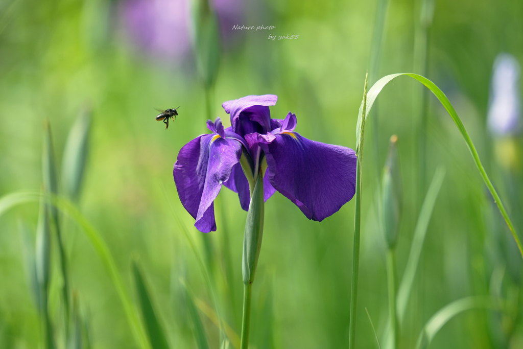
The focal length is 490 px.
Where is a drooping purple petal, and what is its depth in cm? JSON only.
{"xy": [310, 173], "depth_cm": 26.4}
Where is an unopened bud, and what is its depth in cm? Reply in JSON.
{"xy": [391, 194], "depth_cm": 33.1}
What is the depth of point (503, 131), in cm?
48.8
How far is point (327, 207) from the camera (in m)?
0.260
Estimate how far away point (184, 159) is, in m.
0.275
